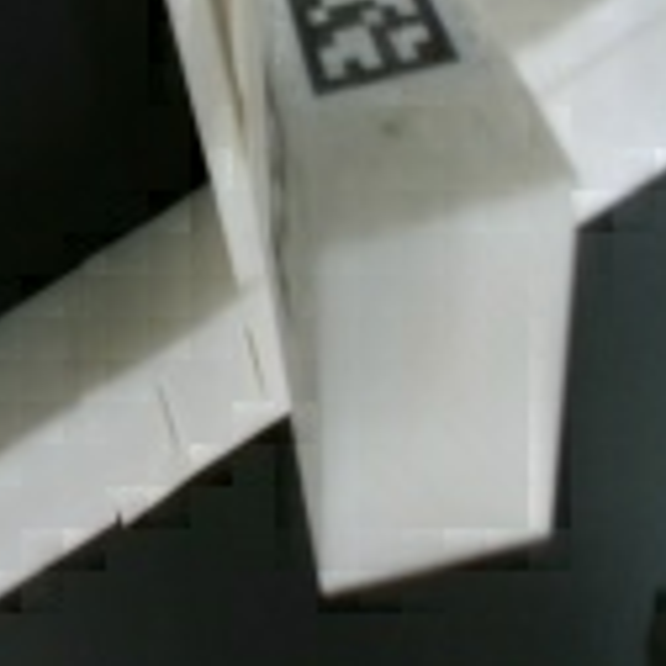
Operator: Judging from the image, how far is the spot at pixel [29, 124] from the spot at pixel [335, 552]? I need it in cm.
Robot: 10.4 cm
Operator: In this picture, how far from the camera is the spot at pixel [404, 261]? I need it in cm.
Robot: 9.7 cm
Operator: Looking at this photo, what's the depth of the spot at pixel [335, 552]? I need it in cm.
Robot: 10.8 cm
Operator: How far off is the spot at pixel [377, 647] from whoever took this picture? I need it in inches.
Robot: 10.1 in
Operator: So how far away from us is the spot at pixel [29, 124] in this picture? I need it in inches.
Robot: 7.0 in
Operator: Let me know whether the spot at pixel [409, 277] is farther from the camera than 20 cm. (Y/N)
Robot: N
